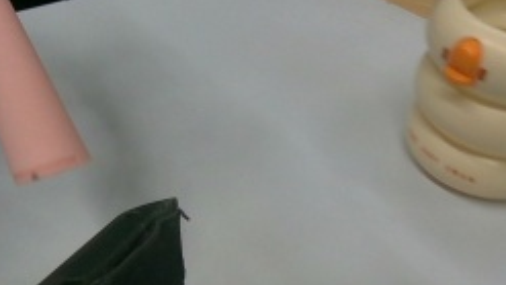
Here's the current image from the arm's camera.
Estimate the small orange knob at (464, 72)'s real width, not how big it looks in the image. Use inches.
0.6 in

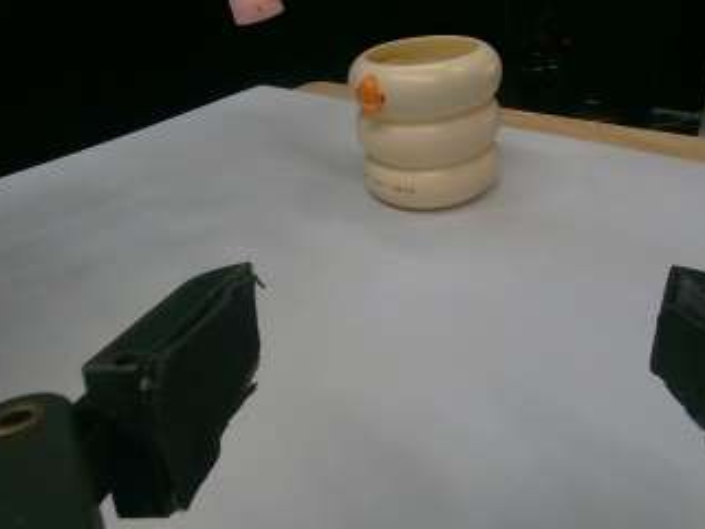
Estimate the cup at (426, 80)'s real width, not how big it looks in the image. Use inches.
3.7 in

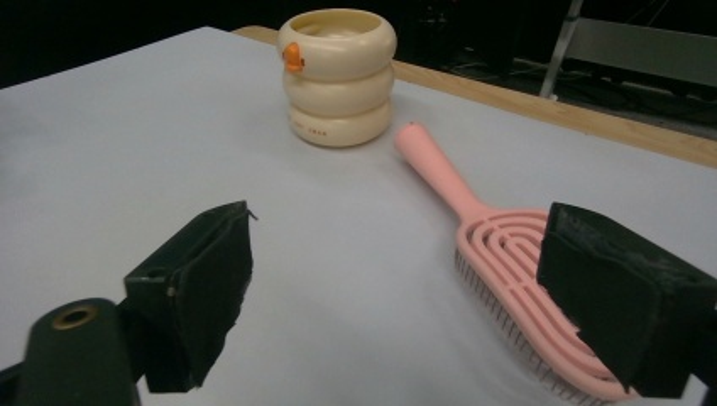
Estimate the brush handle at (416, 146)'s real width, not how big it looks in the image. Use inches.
0.9 in

